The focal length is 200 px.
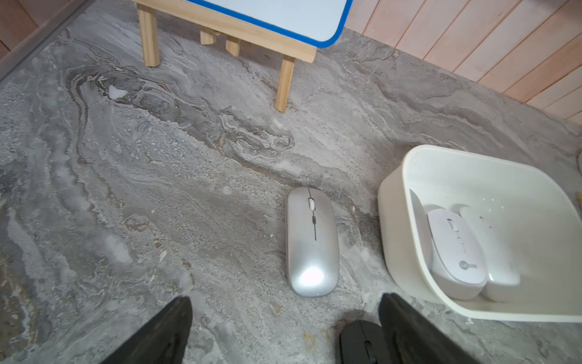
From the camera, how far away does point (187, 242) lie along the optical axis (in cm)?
20.4

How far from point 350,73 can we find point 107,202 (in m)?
0.38

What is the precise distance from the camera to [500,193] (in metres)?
0.29

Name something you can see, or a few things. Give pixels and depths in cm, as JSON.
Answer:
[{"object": "silver mouse", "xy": [312, 243], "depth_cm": 20.5}]

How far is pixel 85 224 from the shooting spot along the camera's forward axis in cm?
19.2

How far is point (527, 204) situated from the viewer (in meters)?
0.27

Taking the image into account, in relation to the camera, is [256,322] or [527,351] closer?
[256,322]

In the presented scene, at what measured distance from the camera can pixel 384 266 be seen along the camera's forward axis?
239 millimetres

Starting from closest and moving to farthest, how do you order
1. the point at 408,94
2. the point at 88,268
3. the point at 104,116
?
the point at 88,268 < the point at 104,116 < the point at 408,94

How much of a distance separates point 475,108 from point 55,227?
638 millimetres

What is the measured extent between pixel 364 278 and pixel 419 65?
1.339ft

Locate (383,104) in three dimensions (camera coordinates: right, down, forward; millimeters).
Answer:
(164, -127, 342)

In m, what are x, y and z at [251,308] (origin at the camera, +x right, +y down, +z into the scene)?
(-0.033, 0.109, 0.195)

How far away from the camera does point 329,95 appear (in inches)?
12.70

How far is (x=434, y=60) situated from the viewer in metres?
0.43

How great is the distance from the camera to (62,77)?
0.789 feet

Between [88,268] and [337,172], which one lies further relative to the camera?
[337,172]

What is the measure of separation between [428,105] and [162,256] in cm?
45.6
